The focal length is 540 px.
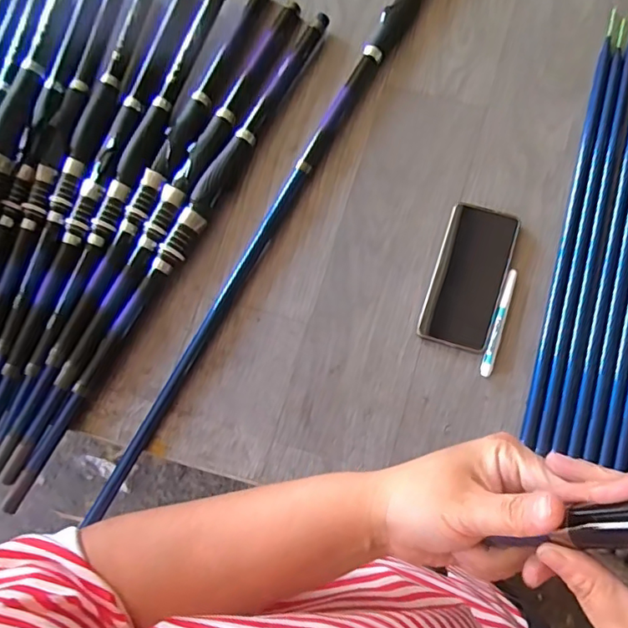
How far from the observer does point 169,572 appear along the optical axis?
29.8 cm

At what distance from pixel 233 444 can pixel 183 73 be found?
0.437 m

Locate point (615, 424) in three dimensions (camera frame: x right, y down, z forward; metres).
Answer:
(0.303, 0.111, 0.500)

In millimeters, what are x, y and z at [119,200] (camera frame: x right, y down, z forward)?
(-211, -120, 649)

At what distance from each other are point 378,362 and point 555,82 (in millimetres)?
399

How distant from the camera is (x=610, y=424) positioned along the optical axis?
1.642 feet

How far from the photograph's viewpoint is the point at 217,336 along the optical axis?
602 mm

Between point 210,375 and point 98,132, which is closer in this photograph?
point 210,375

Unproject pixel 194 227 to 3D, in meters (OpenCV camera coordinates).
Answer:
(-0.128, -0.091, 0.632)

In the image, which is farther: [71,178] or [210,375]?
[71,178]

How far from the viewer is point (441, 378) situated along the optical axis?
0.554 meters

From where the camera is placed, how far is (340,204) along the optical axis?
636 mm

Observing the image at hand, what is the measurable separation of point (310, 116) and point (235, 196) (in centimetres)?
13.6

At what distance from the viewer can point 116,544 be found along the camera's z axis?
31.7 cm

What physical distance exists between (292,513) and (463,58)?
60.4 cm

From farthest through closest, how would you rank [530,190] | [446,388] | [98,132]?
1. [98,132]
2. [530,190]
3. [446,388]

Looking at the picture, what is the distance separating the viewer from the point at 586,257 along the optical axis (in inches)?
22.20

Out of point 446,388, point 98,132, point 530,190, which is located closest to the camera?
point 446,388

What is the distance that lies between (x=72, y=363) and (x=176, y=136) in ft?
0.921

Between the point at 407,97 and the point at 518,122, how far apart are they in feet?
0.440

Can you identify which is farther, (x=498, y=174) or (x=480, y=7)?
(x=480, y=7)

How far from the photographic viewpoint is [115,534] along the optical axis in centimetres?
32.2

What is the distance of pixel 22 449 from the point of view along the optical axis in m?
0.570
